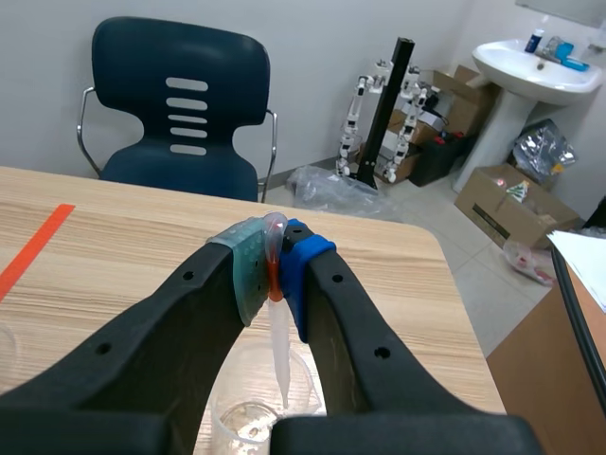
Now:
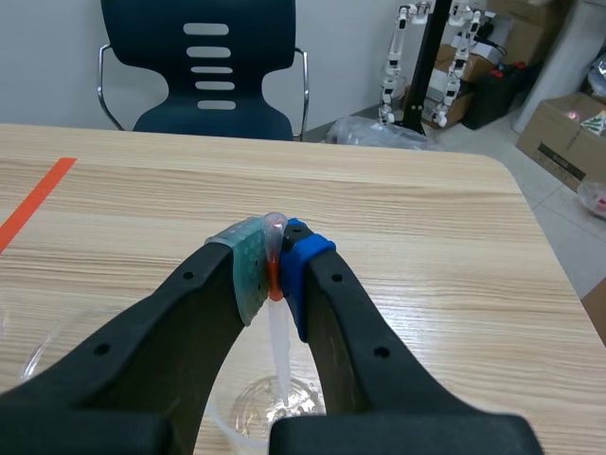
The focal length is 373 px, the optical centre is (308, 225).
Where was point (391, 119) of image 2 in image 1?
[347, 172]
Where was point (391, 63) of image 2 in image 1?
[349, 123]
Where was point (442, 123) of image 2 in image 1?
[392, 179]
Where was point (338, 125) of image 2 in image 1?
[298, 173]
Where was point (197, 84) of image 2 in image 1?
[172, 130]
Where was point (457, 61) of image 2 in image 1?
[407, 127]
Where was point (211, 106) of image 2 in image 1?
[183, 150]
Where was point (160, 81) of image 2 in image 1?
[136, 123]
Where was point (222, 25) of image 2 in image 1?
[202, 82]
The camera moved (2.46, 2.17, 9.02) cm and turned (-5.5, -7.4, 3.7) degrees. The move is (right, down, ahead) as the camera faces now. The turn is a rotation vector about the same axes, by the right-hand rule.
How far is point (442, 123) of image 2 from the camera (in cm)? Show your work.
Match in image 1: (392, 179)
Lens distortion: small
Without the rotation = (392, 179) rotated by (5.5, 7.4, -3.7) degrees = (442, 132)
Parallax in y = 132 - 123 = 9 px, too small to triangulate
Estimated depth: about 165.0 cm
